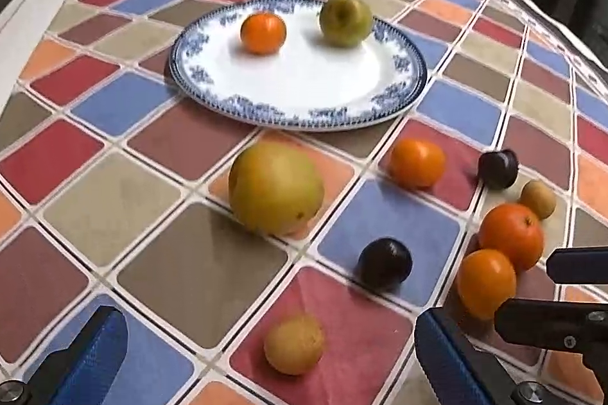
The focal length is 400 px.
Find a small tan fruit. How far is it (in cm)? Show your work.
Location: (295, 345)
Edge pixels: (267, 360), (323, 332)
Size in pixels = sqrt((323 - 267)**2 + (360 - 332)**2) = 63 px
Physical size ~ 2.7 cm
Depth = focal length * physical size / size in pixels = 400 * 2.7 / 63 = 17.1 cm
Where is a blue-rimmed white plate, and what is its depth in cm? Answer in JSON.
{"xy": [312, 85], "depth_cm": 29.9}
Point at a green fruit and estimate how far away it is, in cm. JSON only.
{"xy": [345, 18], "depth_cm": 31.3}
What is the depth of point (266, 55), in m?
0.325
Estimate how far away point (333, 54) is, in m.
0.330
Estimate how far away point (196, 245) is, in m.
0.210
